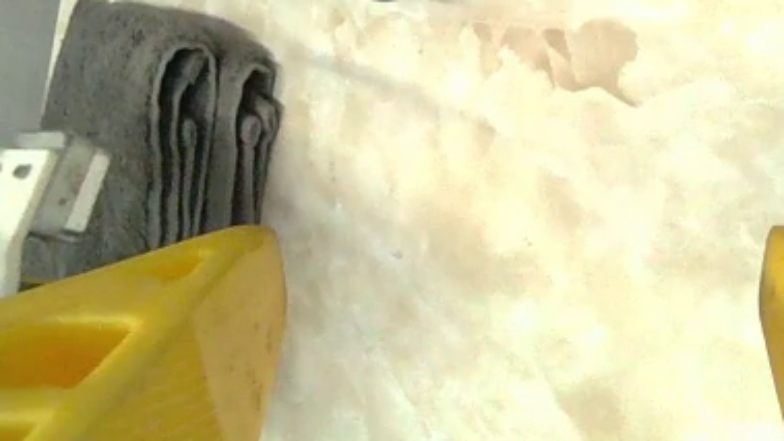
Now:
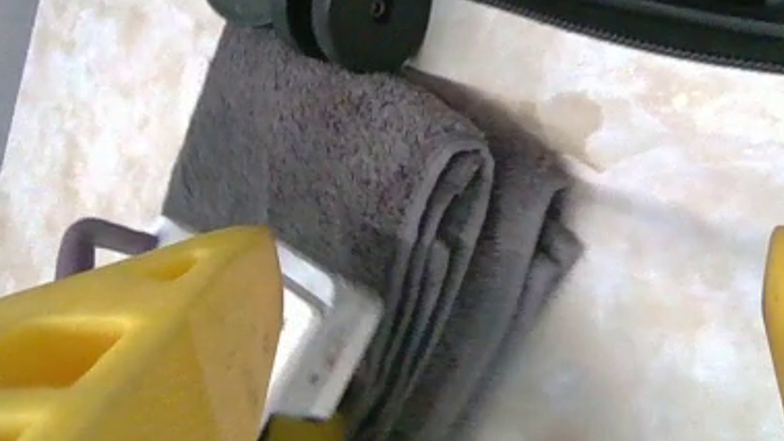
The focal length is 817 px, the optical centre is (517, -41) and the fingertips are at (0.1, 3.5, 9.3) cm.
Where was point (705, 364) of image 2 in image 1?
[751, 327]
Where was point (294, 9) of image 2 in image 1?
out of view
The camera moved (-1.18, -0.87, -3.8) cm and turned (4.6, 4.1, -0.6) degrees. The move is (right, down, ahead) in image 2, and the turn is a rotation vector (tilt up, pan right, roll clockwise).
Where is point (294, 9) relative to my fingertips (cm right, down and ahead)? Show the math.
Match in image 1: out of view, so can't triangulate
Depth ~ 34.3 cm
Right of the camera = (x - centre x) * depth / focal length = (294 - 517) * 34.3 / 817 = -9.4 cm
Down from the camera = (y - centre y) * depth / focal length = (9 - (-41)) * 34.3 / 817 = 2.1 cm
From the fingertips = (right, down, depth) - fingertips = (-9.4, 2.1, 34.3) - (0.1, 3.5, 9.3) = (-9.5, -1.4, 25.0) cm
If I closed now, would that point be between the fingertips? no
